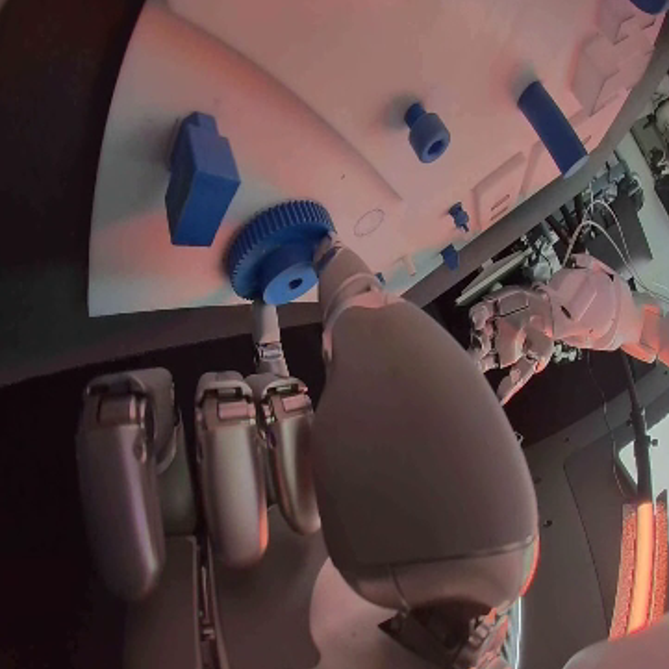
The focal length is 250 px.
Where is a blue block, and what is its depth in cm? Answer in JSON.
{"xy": [201, 176], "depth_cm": 4.7}
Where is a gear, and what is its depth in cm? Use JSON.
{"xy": [280, 249], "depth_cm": 11.3}
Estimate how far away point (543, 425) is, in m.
2.190
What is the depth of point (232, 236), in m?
0.105
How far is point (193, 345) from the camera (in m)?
0.192
